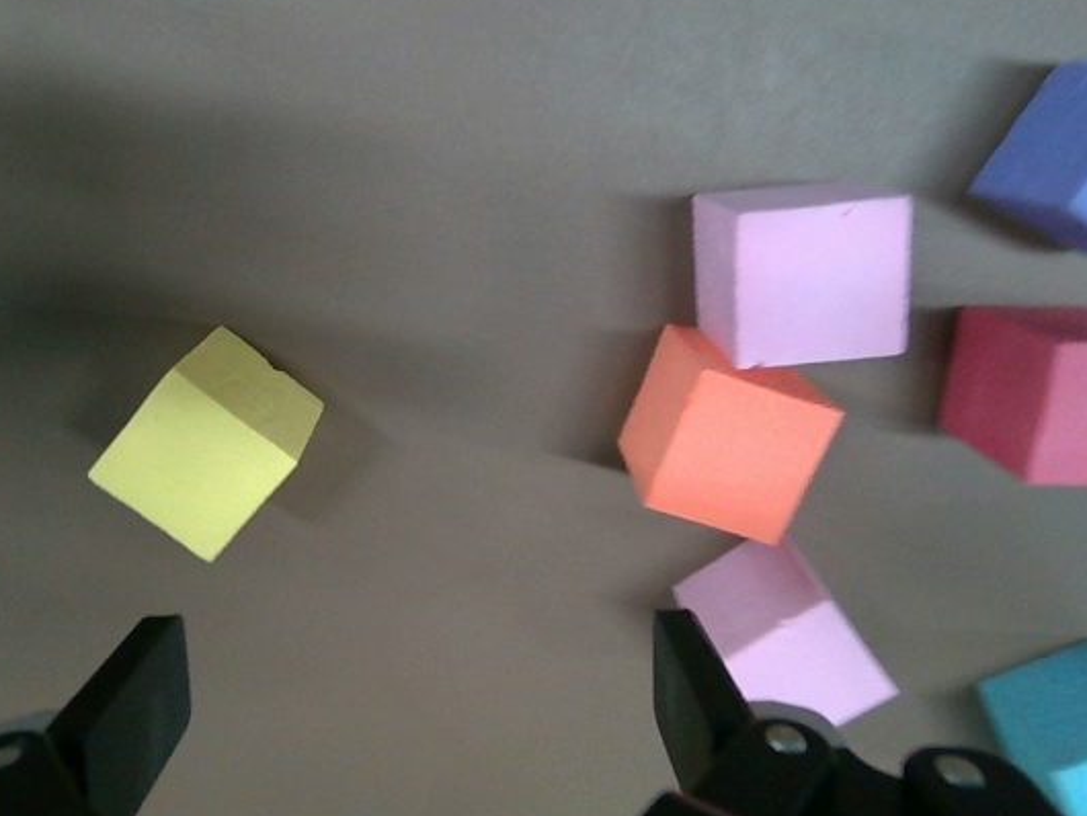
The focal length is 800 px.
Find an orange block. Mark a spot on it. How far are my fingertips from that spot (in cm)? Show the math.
Where the fingertips would meet: pixel (422, 622), depth ≈ 16.4 cm
Orange block: pixel (729, 433), depth ≈ 30.5 cm
Ahead = object depth - fingertip depth = 30.5 - 16.4 = 14.1 cm
Right of the fingertips ≈ 10.9 cm
Down from the fingertips ≈ -2.1 cm
Distance = sqrt(ahead^2 + right^2 + down^2) = sqrt(14.1^2 + 10.9^2 + (-2.1)^2) = 17.9 cm
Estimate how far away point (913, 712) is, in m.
0.413
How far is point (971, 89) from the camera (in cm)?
32.6
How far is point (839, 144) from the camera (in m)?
0.332
